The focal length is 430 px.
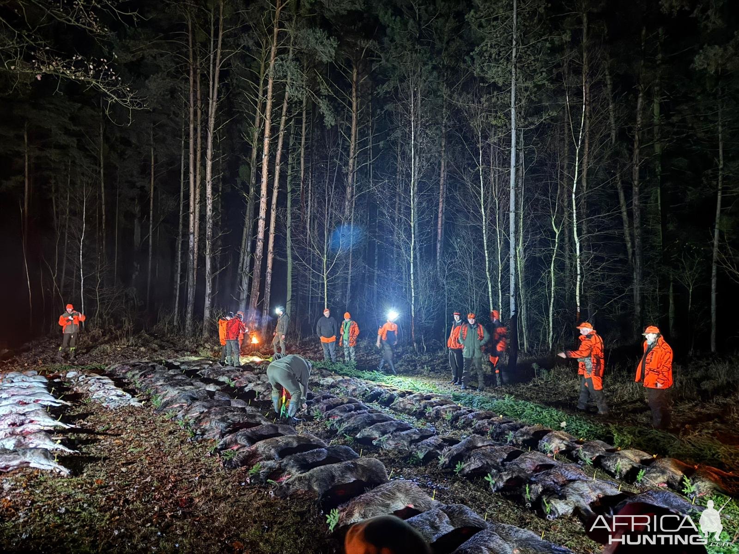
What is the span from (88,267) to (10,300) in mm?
7272

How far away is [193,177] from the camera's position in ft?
68.6

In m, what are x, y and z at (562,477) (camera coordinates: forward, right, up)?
(5.24, 2.36, -2.45)

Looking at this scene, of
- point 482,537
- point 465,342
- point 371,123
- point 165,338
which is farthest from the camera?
point 371,123

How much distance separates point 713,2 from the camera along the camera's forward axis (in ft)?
45.6

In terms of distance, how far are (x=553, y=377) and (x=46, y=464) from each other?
39.8ft

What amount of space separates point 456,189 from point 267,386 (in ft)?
63.5

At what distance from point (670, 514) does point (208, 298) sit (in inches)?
718

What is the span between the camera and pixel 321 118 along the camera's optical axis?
27375mm

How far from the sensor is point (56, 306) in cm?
2786

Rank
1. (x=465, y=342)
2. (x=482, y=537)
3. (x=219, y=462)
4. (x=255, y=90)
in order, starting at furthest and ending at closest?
(x=255, y=90) → (x=465, y=342) → (x=219, y=462) → (x=482, y=537)

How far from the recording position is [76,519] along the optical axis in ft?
14.0

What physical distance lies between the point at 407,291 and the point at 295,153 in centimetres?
966

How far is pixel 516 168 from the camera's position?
1738 centimetres

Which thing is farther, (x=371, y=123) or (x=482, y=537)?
(x=371, y=123)

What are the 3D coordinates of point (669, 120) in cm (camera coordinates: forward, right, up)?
(1833, 1280, 670)

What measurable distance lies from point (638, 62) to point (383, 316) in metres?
16.5

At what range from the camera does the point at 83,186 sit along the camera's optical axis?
78.9ft

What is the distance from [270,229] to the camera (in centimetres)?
1952

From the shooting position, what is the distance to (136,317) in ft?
80.4

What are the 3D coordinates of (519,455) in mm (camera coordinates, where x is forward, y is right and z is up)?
(6090, 2135, -2535)

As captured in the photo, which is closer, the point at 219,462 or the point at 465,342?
the point at 219,462

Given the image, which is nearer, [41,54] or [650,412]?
[41,54]
